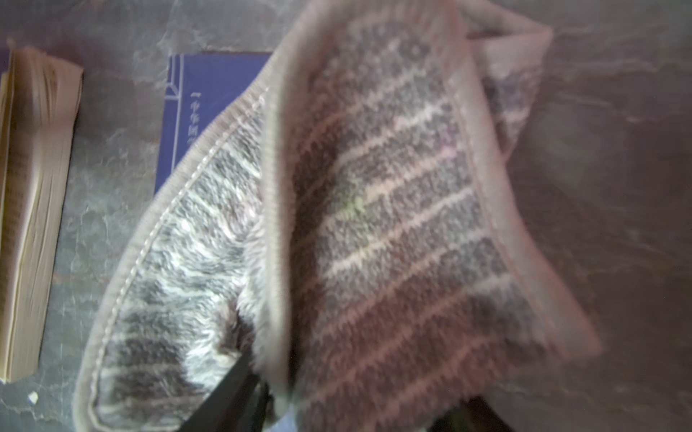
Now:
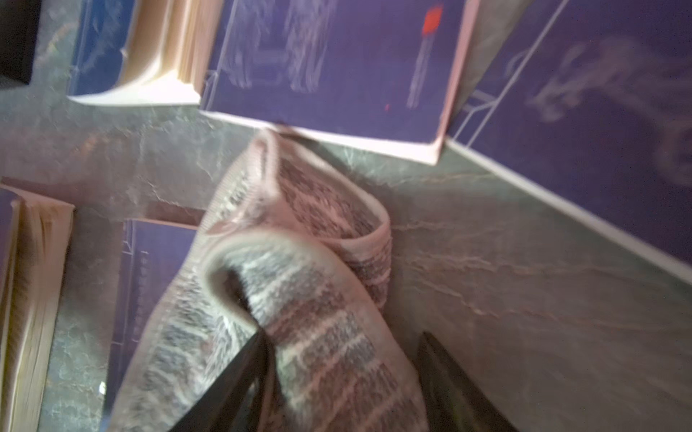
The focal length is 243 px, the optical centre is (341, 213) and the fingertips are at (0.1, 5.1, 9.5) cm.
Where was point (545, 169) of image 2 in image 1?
out of view
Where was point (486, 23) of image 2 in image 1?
out of view
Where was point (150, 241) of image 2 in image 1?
[204, 78]
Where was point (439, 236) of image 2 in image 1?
[586, 42]
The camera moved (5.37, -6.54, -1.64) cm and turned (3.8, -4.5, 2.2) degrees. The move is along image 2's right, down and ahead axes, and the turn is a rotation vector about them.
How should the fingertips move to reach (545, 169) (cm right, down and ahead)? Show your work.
Same point in image 1: out of view, so can't triangulate
Depth ≈ 8.3 cm
Right of the camera = (x - centre x) × depth / focal length = (545 - 341) × 8.3 / 243 = 7.0 cm
Down from the camera = (y - centre y) × depth / focal length = (169 - 213) × 8.3 / 243 = -1.5 cm
Offset = (right, down, depth) - fingertips = (7.0, -1.5, 8.3) - (0.1, 5.1, 9.5) = (6.9, -6.6, -1.2) cm
Between the fingers? no
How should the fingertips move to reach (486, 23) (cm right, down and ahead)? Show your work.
Same point in image 1: out of view, so can't triangulate
Depth ≈ 10.0 cm
Right of the camera ≈ 6.0 cm
Down from the camera ≈ -7.3 cm
Offset = (right, down, depth) - fingertips = (6.0, -7.3, 10.0) - (0.1, 5.1, 9.5) = (5.9, -12.4, 0.5) cm
Between the fingers? no
